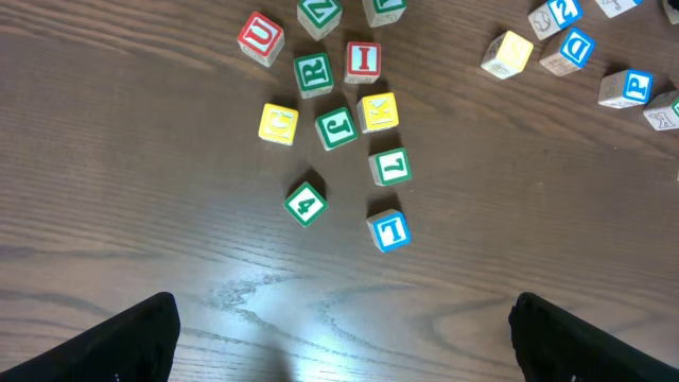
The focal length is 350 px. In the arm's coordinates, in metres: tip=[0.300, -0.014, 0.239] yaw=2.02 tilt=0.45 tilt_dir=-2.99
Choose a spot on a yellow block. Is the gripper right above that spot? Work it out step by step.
Yellow block: pixel (277, 125)
Going straight down, the gripper lands at: (306, 222)
Offset right in the image: about -0.027 m
Offset up in the image: about 0.085 m
Image right, in the arm's axes = (cos(yaw), sin(yaw)) = (cos(2.02), sin(2.02)) = (-0.434, 0.901)
Image up, in the arm's axes = (-sin(yaw), cos(yaw)) = (-0.901, -0.434)
Move = offset right * image right + offset up * image up = -0.027 * (-0.434, 0.901) + 0.085 * (-0.901, -0.434) = (-0.065, -0.061) m
New position = tip + move = (0.300, -0.014) + (-0.065, -0.061) = (0.235, -0.075) m
Distance to move = sqrt((-0.065)^2 + (-0.061)^2) = 0.089 m
Lined up (within 0.02 m)? 0.089 >= 0.02, so no
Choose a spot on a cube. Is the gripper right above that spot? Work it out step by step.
Cube: pixel (626, 85)
Going straight down, the gripper lands at: (306, 222)
Offset right in the image: about 0.317 m
Offset up in the image: about 0.137 m
Image right, in the arm's axes = (cos(yaw), sin(yaw)) = (cos(2.02), sin(2.02)) = (-0.434, 0.901)
Image up, in the arm's axes = (-sin(yaw), cos(yaw)) = (-0.901, -0.434)
Move = offset right * image right + offset up * image up = 0.317 * (-0.434, 0.901) + 0.137 * (-0.901, -0.434) = (-0.261, 0.226) m
New position = tip + move = (0.300, -0.014) + (-0.261, 0.226) = (0.039, 0.212) m
Distance to move = sqrt((-0.261)^2 + 0.226^2) = 0.345 m
Lined up (within 0.02 m)? 0.345 >= 0.02, so no
